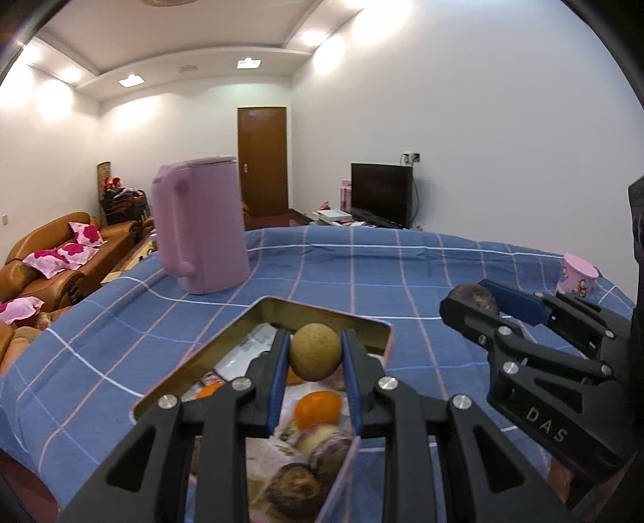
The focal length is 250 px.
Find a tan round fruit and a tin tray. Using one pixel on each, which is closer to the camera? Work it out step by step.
Tan round fruit: pixel (315, 352), depth ≈ 10.4 cm
Tin tray: pixel (322, 312), depth ≈ 25.3 cm
Comparison: 10.4 < 25.3
Closer to the camera: tan round fruit
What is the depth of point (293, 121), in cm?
372.1
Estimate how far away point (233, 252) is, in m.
0.39
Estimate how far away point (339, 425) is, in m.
0.17
